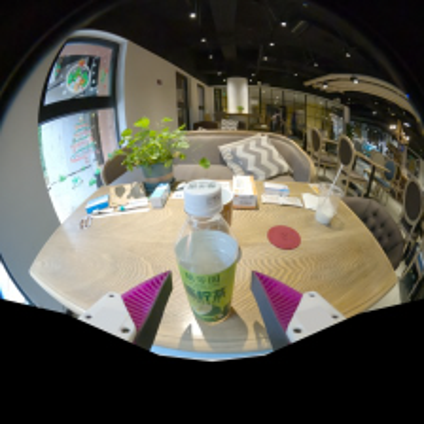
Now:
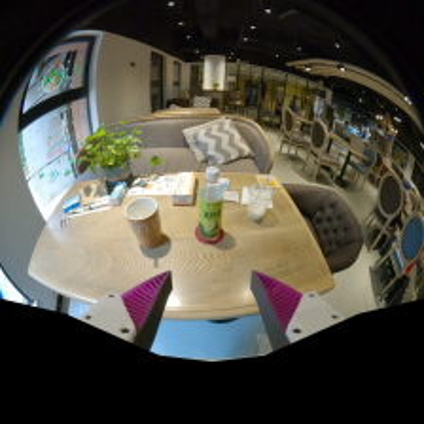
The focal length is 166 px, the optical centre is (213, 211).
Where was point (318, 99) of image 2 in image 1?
[337, 118]
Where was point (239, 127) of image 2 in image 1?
[276, 144]
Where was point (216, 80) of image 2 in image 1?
[240, 103]
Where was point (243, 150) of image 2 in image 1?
[282, 166]
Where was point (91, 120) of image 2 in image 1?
[120, 132]
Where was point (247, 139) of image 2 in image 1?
[284, 155]
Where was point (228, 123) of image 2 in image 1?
[264, 140]
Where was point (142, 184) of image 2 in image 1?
[190, 187]
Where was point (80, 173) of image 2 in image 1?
[107, 183]
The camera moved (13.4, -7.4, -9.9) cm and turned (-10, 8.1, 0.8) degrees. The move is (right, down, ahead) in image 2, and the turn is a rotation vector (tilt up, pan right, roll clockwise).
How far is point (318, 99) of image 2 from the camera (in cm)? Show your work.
Match in image 1: (337, 118)
Lens distortion: too large to triangulate
Depth ≈ 406.8 cm
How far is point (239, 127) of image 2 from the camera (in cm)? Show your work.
Match in image 1: (276, 144)
Lens distortion: too large to triangulate
Depth ≈ 140.3 cm
